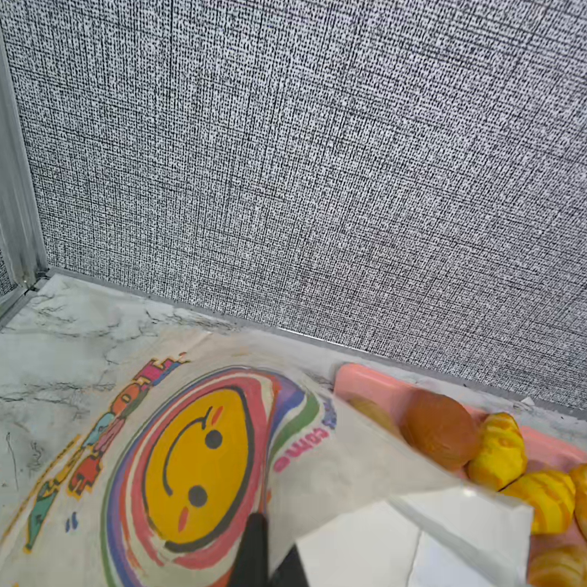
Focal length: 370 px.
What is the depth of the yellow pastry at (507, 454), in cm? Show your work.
True span ≈ 5.7 cm
Endpoints: (481, 445), (527, 461)
Apparent span = sqrt((527 - 481)^2 + (461 - 445)^2) = 49 px
Depth = focal length * true span / apparent span = 370 * 5.7 / 49 = 43.0 cm
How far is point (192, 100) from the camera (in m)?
0.43
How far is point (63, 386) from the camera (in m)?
0.43
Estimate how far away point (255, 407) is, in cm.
12.4
